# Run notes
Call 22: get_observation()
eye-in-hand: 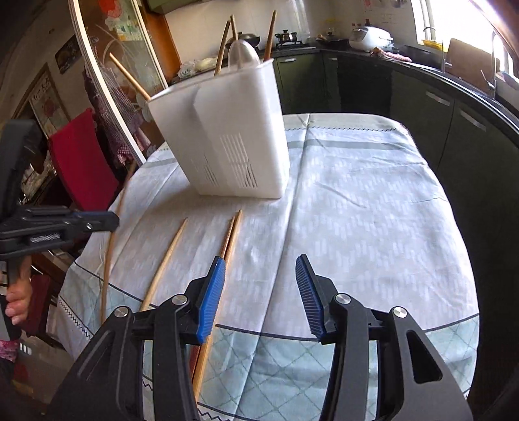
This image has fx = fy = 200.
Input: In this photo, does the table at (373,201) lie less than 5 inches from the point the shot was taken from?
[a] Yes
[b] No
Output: [b] No
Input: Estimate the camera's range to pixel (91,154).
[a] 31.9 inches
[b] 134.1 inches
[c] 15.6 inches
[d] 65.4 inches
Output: [a] 31.9 inches
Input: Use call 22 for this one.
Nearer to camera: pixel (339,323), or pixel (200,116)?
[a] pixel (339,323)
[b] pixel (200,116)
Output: [a] pixel (339,323)
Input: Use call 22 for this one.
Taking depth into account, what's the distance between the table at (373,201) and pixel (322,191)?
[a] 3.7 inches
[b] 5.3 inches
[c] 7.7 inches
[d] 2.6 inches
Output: [d] 2.6 inches
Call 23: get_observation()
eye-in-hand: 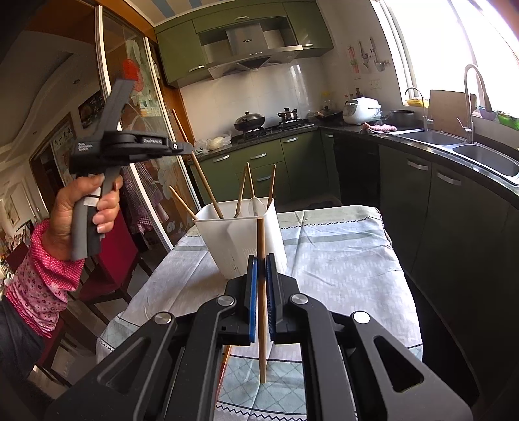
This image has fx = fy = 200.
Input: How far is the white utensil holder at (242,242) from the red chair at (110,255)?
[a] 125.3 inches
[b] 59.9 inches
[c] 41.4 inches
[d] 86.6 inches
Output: [c] 41.4 inches
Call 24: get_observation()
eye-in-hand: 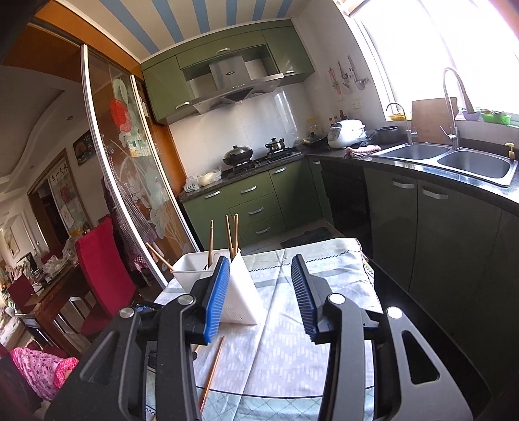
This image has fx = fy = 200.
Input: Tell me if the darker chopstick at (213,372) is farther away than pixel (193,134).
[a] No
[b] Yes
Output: [a] No
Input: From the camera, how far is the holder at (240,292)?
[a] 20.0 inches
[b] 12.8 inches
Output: [b] 12.8 inches
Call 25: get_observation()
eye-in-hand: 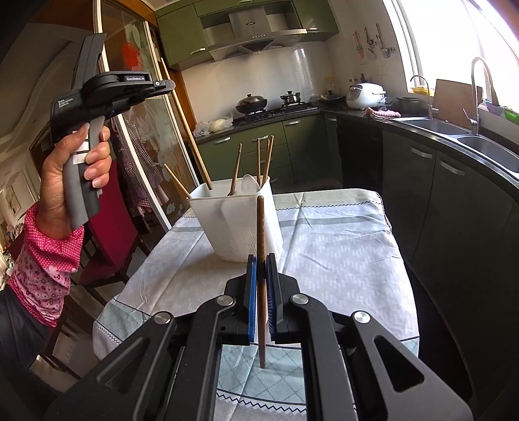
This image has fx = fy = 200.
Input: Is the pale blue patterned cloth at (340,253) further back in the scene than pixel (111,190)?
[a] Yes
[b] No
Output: [b] No
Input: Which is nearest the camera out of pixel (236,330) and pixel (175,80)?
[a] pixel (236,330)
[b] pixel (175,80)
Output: [a] pixel (236,330)
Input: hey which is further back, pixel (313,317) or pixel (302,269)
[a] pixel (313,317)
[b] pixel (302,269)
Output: [b] pixel (302,269)
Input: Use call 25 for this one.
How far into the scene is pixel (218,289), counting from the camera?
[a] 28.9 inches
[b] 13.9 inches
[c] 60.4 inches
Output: [b] 13.9 inches
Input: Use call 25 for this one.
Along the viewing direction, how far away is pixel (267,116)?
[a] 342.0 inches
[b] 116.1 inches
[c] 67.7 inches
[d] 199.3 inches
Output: [c] 67.7 inches
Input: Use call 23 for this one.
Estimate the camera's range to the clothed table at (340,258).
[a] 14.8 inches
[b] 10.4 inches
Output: [a] 14.8 inches
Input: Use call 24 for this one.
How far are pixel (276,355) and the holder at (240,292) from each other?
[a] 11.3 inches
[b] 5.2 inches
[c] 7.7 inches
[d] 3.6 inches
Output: [b] 5.2 inches
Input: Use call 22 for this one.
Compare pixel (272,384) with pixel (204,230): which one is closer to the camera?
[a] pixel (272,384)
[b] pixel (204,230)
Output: [a] pixel (272,384)
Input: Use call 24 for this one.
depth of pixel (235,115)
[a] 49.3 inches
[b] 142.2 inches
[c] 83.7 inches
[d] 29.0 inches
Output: [c] 83.7 inches
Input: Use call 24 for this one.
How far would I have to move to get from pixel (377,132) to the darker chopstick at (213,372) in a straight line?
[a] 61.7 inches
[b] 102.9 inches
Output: [a] 61.7 inches
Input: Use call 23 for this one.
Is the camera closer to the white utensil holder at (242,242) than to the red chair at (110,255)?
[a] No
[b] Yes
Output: [b] Yes
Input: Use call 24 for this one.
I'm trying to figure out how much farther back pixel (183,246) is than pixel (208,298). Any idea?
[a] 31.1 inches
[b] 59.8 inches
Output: [b] 59.8 inches
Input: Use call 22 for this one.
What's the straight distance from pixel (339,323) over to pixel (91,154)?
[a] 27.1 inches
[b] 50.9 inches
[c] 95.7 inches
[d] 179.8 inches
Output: [b] 50.9 inches
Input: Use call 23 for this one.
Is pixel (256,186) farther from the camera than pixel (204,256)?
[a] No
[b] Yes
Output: [b] Yes
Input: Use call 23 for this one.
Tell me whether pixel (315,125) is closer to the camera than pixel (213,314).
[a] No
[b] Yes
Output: [a] No
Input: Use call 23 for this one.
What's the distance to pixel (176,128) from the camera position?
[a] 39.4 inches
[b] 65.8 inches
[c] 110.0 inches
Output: [b] 65.8 inches
